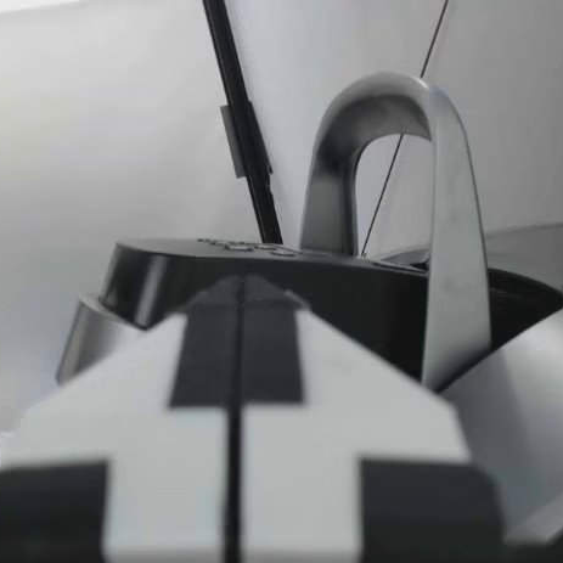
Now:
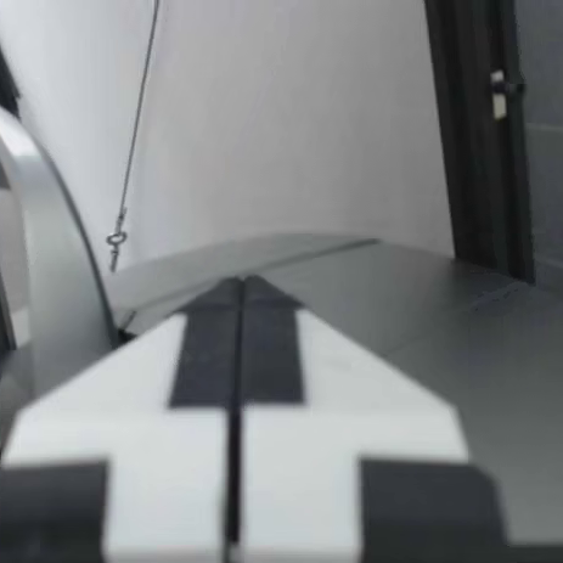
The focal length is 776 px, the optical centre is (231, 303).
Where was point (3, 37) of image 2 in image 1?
[265, 124]
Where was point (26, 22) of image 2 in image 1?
[288, 110]
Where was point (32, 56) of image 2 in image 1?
[290, 137]
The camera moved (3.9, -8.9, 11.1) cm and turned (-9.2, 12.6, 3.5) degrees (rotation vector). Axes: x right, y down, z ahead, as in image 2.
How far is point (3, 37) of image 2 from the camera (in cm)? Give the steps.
In image 1: (265, 124)
Lens distortion: small
Corrected for the turn = (265, 124) rotated by (9.2, -12.6, -3.5) degrees = (74, -15)
Disparity in x = 74 - 3 = 71 px
Pixels from centre = 74 - 231 = -157 px
Depth = (focal length * move right - pixels from centre * move ahead) / disparity = (776 * 3.9 - (-157) * 11.1) / 71 = (3026.4 - (-1742.7)) / 71 = 4769.1 / 71 = 67.2 cm
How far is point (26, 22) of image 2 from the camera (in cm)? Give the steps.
In image 1: (288, 110)
Lens distortion: small
Corrected for the turn = (288, 110) rotated by (9.2, -12.6, -3.5) degrees = (98, -30)
Disparity in x = 98 - 26 = 72 px
Pixels from centre = 98 - 231 = -133 px
Depth = (focal length * move right - pixels from centre * move ahead) / disparity = (776 * 3.9 - (-133) * 11.1) / 72 = (3026.4 - (-1476.3)) / 72 = 4502.7 / 72 = 62.5 cm
